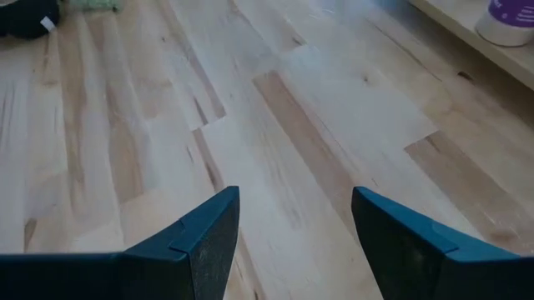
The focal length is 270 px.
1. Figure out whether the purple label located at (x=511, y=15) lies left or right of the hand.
right
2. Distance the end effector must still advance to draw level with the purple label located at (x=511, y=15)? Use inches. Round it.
6 in
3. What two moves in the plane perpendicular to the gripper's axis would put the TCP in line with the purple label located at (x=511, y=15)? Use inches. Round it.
right: 7 in and up: 3 in
